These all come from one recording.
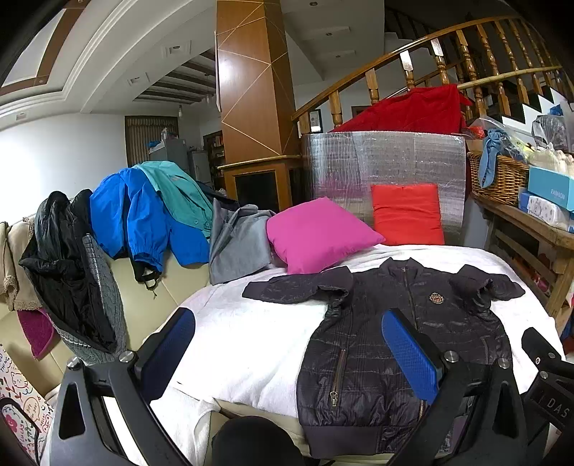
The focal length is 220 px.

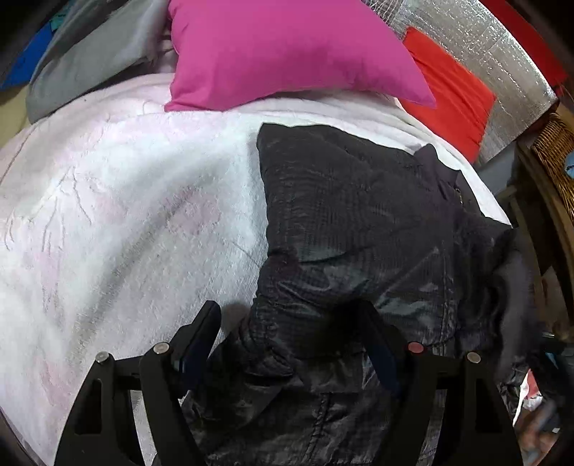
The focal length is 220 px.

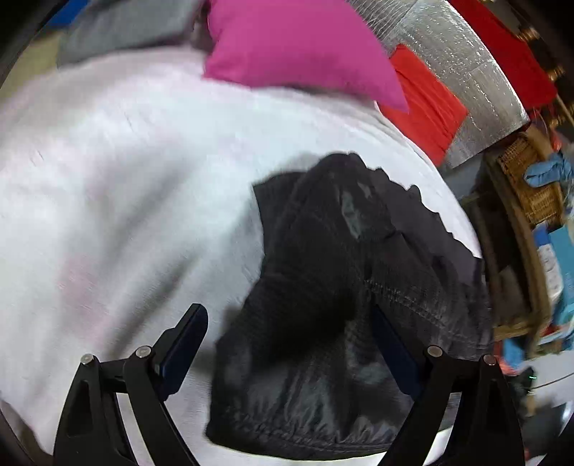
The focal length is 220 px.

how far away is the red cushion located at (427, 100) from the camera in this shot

About 53.6 cm

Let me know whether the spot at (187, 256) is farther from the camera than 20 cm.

No

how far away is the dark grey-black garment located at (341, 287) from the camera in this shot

About 11.3 cm

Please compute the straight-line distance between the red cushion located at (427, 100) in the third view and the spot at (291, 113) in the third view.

About 66.2 cm

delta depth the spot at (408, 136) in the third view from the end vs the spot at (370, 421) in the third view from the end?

About 71.0 cm

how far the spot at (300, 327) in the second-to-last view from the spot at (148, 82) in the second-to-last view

About 34.9 cm

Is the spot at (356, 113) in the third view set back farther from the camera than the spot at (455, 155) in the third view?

No

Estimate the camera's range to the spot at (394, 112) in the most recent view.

About 54.5 cm

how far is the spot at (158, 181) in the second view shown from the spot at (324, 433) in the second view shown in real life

About 20.7 cm

